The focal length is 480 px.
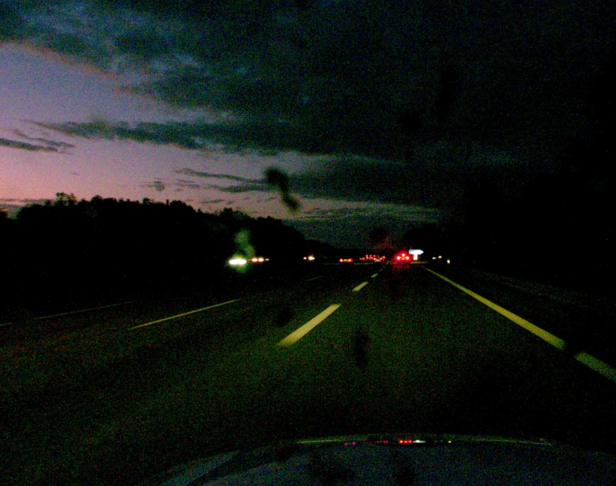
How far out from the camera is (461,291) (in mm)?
17679

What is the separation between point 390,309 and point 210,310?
5180mm

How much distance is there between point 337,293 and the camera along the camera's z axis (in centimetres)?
1918

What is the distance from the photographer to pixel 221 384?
233 inches

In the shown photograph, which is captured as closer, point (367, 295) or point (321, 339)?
point (321, 339)

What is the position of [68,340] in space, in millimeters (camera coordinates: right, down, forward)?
(-4405, 1822, 9978)

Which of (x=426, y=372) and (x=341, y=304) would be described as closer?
(x=426, y=372)

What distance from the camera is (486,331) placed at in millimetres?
8535

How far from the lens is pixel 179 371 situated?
6.87 m

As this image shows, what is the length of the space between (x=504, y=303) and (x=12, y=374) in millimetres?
11458

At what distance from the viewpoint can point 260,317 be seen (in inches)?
485

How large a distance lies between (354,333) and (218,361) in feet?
9.33

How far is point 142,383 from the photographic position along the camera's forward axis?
6.20 m

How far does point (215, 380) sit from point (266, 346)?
2.06 metres

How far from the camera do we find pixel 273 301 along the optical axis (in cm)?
1667

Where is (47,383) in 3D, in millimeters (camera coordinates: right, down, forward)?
(-3098, 1697, 6480)

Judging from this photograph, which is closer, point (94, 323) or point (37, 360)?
point (37, 360)

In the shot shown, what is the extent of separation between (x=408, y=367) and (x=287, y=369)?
1.63 metres

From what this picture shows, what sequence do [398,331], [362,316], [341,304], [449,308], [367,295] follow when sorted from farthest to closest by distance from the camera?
[367,295] > [341,304] > [449,308] > [362,316] > [398,331]

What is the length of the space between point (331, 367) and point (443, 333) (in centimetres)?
297

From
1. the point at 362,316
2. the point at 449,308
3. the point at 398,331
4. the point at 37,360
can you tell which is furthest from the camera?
the point at 449,308

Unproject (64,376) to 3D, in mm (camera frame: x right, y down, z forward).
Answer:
(-3051, 1709, 6798)

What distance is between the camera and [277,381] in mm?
5877
